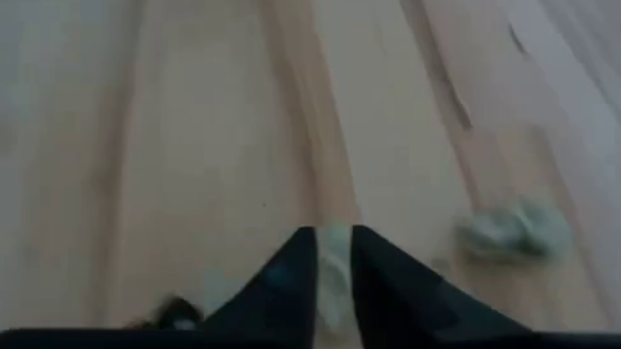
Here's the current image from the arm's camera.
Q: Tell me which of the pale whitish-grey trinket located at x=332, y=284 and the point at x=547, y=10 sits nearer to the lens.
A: the pale whitish-grey trinket located at x=332, y=284
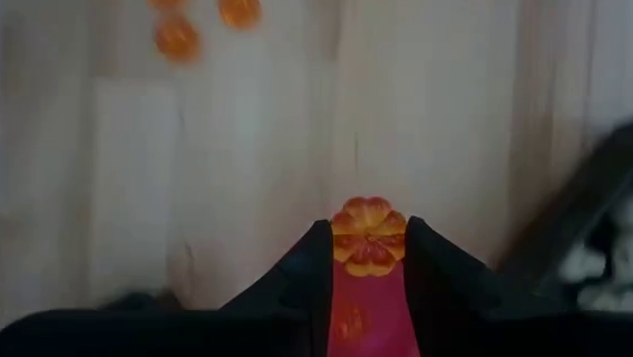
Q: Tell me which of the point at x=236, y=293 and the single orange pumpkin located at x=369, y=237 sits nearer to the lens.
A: the single orange pumpkin located at x=369, y=237
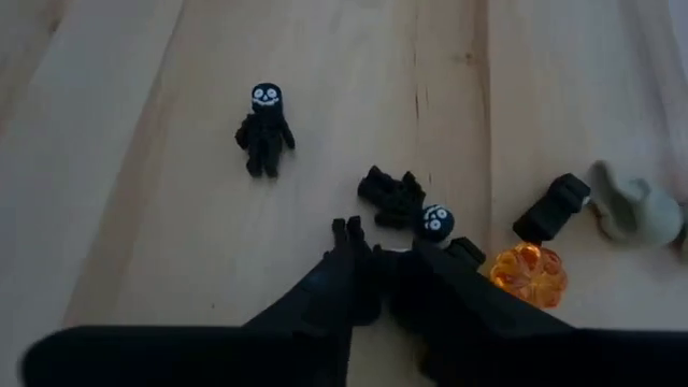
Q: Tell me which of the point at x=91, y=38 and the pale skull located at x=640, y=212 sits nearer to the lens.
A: the pale skull located at x=640, y=212
